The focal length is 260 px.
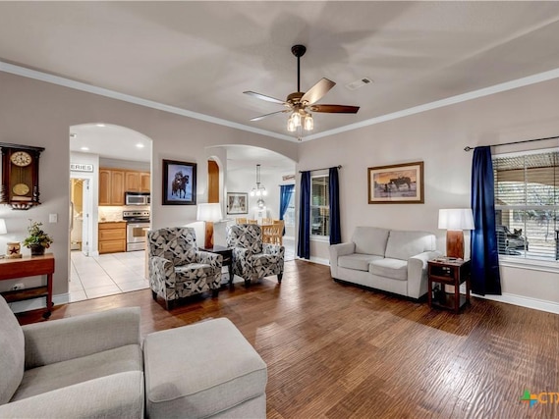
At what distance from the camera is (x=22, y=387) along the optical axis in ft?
4.40

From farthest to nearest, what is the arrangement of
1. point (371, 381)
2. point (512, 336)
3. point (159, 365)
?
point (512, 336) → point (371, 381) → point (159, 365)

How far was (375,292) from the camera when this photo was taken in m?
4.05

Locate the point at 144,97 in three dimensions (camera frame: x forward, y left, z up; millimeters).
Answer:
(4252, 2099, 1760)

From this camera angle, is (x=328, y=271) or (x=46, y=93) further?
(x=328, y=271)

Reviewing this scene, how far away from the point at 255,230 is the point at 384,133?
9.92 ft

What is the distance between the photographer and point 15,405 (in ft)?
3.17

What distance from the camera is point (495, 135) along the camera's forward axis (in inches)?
143

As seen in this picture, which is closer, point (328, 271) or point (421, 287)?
point (421, 287)

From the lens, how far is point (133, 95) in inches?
165

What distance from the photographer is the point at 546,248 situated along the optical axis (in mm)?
3277

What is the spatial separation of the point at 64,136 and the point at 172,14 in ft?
8.12

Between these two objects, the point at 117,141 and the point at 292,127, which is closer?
the point at 292,127

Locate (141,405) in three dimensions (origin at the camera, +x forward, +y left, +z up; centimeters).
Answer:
(107, 54, -77)

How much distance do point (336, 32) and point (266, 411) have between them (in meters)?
3.25

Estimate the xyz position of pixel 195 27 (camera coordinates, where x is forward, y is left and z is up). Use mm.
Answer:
(2604, 801, 1763)

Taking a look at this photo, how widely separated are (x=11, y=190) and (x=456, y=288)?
221 inches

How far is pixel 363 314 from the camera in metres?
3.26

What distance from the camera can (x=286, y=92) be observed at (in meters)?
3.91

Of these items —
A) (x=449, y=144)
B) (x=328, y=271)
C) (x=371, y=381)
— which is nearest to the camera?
(x=371, y=381)

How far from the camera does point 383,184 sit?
4.90 meters

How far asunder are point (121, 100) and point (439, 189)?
518cm

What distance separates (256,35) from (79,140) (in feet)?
17.8
